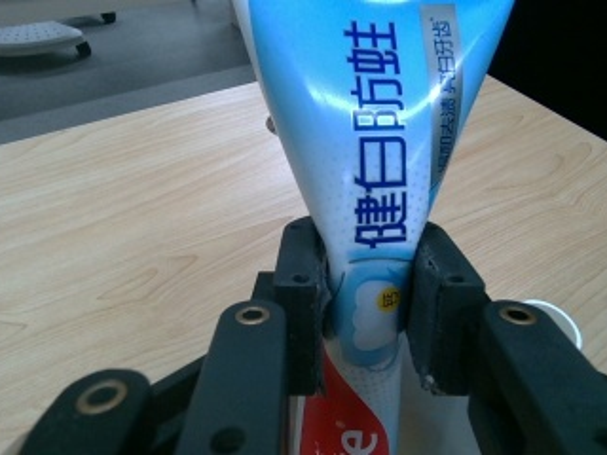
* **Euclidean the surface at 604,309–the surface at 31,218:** 383 millimetres
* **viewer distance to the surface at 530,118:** 403 millimetres
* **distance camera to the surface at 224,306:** 245 millimetres
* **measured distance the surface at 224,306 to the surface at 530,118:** 353 millimetres
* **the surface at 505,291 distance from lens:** 259 millimetres
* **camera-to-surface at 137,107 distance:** 1521 millimetres
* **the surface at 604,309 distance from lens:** 252 millimetres
